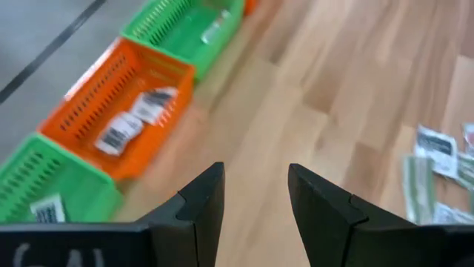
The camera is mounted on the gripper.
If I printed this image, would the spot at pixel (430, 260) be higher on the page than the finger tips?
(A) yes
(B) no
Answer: B
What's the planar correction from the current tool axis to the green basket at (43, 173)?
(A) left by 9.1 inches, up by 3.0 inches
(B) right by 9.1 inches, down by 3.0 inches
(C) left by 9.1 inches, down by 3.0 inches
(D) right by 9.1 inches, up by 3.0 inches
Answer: C
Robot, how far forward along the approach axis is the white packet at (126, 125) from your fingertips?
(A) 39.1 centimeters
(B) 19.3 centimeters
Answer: B
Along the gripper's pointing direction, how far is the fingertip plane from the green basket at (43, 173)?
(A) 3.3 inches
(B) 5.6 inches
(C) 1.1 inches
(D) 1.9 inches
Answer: B
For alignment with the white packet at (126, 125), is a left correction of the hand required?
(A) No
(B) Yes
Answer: B
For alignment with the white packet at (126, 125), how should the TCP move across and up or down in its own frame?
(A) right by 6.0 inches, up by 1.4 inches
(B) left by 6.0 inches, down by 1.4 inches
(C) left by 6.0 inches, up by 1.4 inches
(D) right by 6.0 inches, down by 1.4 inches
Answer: B
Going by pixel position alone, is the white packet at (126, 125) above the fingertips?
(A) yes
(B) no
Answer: A
